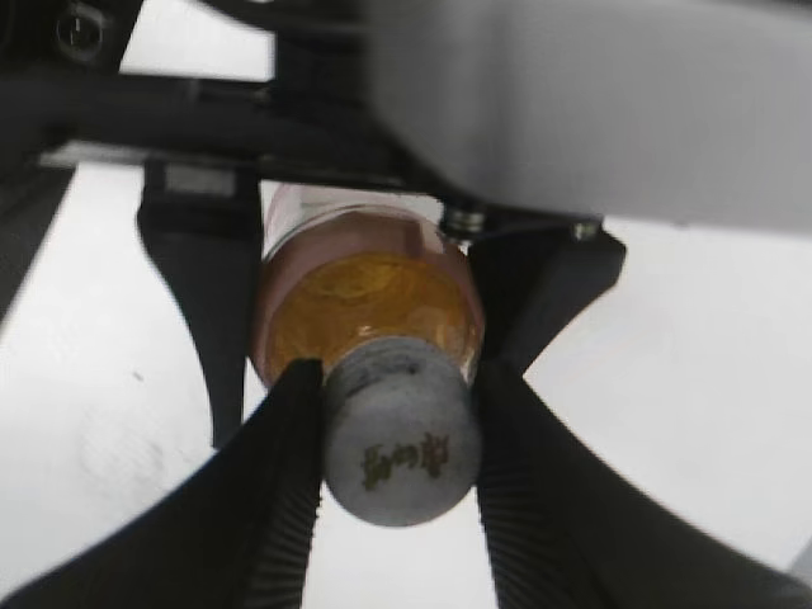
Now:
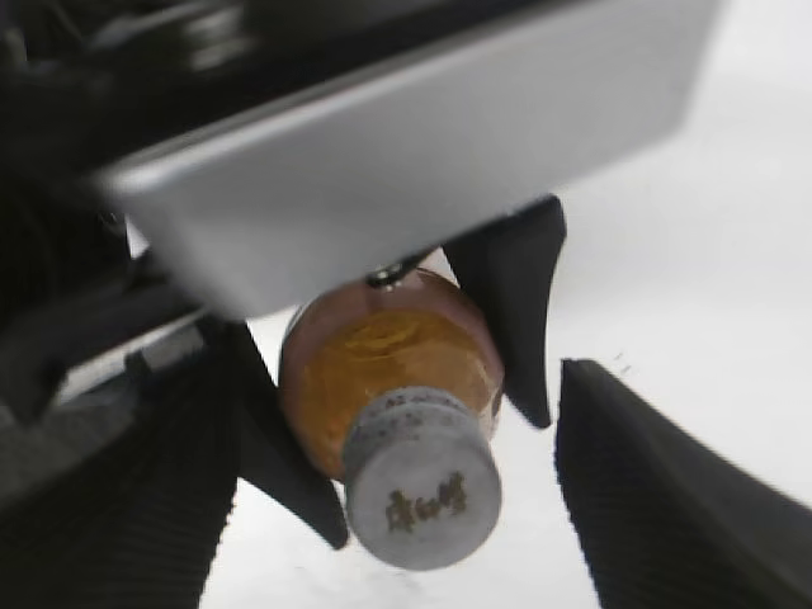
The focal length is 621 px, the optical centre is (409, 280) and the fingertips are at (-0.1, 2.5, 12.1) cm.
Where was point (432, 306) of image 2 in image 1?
[457, 279]
